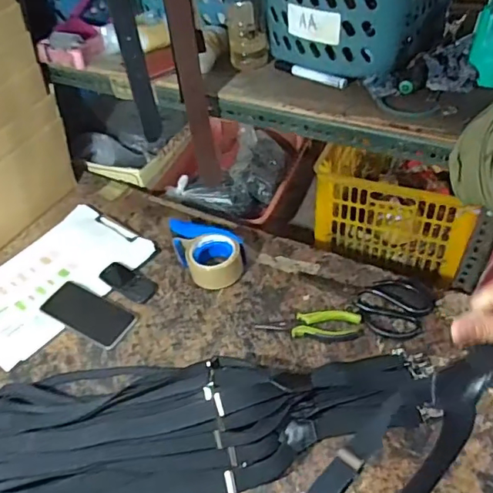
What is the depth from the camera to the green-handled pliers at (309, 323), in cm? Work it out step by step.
Edges: (254, 328), (363, 323)
Real span across the line of sight: about 17.3 cm
Span in pixels = sqrt((363 - 254)^2 + (328 - 323)^2) = 109 px
Focal length: about 500 px
Depth = focal length * real span / span in pixels = 500 * 17.3 / 109 = 79.4 cm
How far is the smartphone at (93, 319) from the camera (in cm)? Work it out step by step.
Edges: (53, 293), (125, 333)
Real span across the line of sight: about 14.3 cm
Span in pixels = sqrt((125 - 53)^2 + (333 - 293)^2) = 82 px
Depth = focal length * real span / span in pixels = 500 * 14.3 / 82 = 87.2 cm
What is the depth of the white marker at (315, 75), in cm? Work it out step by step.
Edges: (274, 65), (348, 85)
Real span across the line of sight: about 12.2 cm
Span in pixels = sqrt((348 - 274)^2 + (85 - 65)^2) = 77 px
Depth = focal length * real span / span in pixels = 500 * 12.2 / 77 = 79.2 cm
